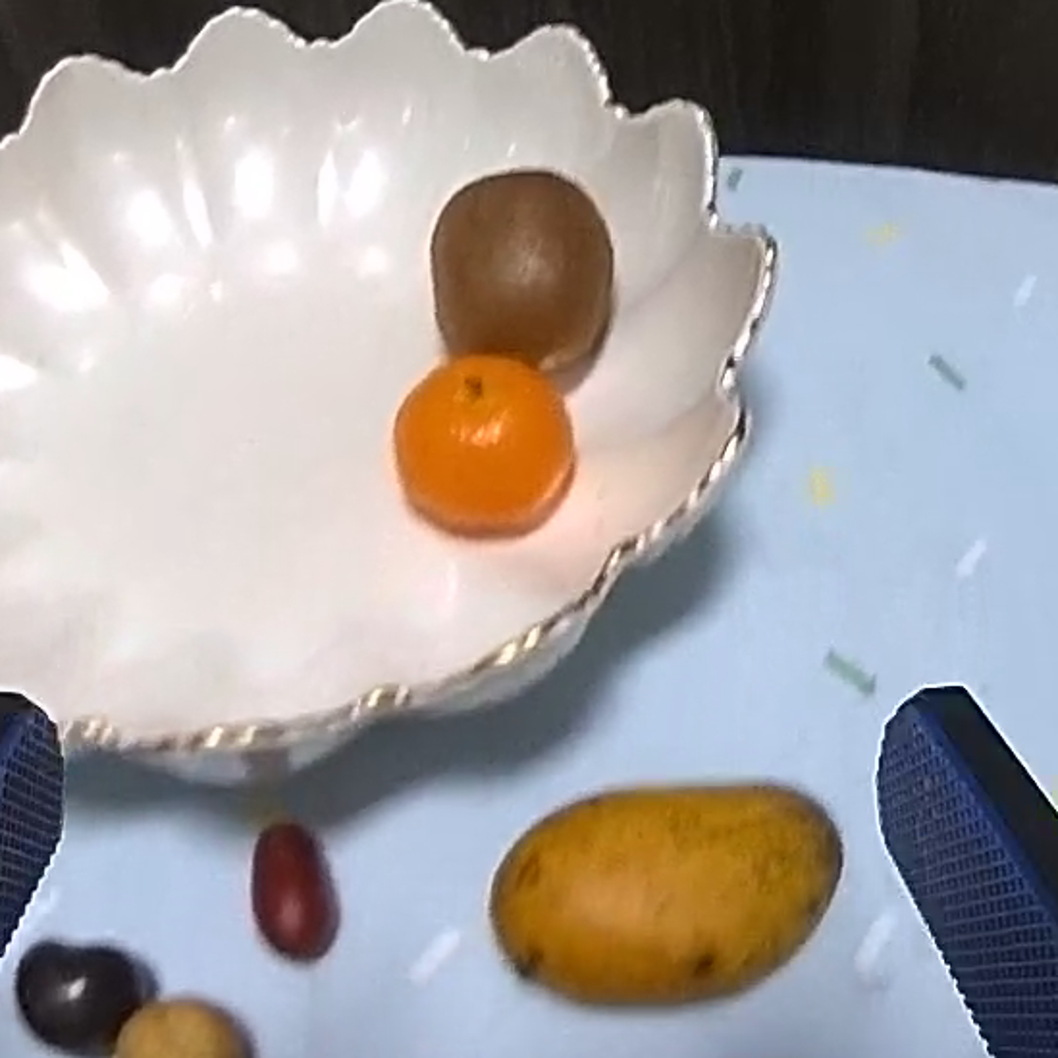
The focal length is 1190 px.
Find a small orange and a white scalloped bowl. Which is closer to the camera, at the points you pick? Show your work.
Small orange: at (482, 448), depth ≈ 29.8 cm
White scalloped bowl: at (106, 399), depth ≈ 36.9 cm
Comparison: 29.8 < 36.9
Answer: small orange
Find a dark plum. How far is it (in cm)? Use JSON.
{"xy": [81, 997], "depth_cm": 21.7}
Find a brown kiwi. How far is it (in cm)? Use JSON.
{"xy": [521, 268], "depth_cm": 32.4}
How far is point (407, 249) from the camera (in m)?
0.400
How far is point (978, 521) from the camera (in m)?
0.309
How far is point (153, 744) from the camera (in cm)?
21.1
